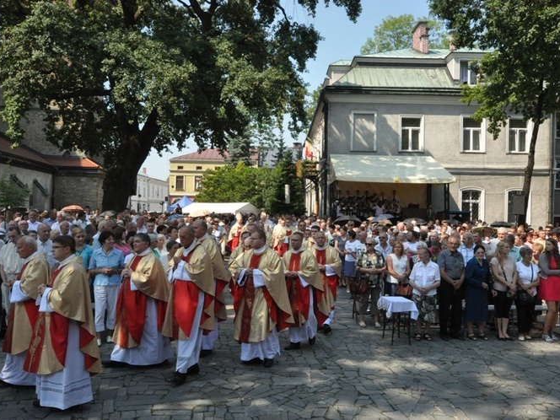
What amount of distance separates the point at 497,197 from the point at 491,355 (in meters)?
22.4

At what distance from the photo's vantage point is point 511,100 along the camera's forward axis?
908 inches

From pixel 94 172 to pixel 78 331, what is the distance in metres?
33.8

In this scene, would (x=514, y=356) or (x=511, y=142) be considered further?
(x=511, y=142)

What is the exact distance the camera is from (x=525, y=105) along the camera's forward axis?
22017mm

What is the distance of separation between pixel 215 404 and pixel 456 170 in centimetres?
2539

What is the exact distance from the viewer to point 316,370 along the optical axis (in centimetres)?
759

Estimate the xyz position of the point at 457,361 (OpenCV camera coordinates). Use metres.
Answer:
(2.60, 2.21, 8.16)

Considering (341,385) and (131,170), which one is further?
(131,170)

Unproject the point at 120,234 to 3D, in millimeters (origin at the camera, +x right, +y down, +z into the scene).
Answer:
(-2447, 368, 8651)

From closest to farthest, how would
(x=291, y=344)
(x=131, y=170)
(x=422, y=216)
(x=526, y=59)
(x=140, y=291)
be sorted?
(x=140, y=291) → (x=291, y=344) → (x=526, y=59) → (x=131, y=170) → (x=422, y=216)

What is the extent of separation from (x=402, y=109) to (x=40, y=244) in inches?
898

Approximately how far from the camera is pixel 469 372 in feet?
24.9

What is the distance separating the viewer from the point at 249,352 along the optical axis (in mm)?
7787

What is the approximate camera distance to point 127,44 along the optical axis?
63.7ft

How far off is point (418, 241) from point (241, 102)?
10.5 metres

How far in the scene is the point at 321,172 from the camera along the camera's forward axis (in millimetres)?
31928

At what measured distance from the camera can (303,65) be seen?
22.8m

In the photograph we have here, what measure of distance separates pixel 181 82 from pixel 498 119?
1389 cm

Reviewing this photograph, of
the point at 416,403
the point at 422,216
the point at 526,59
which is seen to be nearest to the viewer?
the point at 416,403

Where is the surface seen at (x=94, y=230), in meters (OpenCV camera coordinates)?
(-3.26, 0.36, 9.93)

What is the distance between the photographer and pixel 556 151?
33.0 meters
